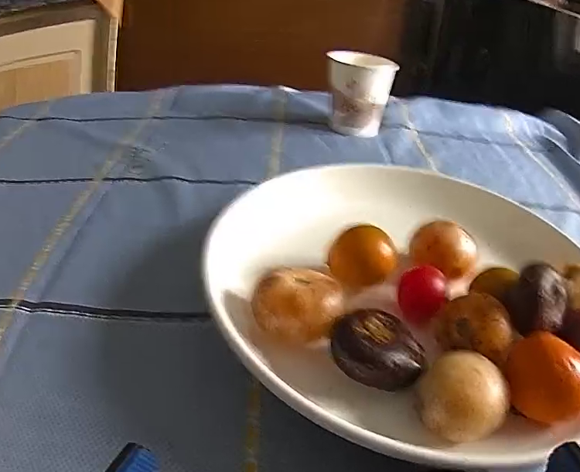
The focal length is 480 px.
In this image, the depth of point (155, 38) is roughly 48 inches.
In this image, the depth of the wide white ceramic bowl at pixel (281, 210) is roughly 13 inches.
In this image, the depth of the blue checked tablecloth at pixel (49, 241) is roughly 13 inches.
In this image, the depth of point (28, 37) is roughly 44 inches.
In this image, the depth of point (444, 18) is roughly 45 inches.
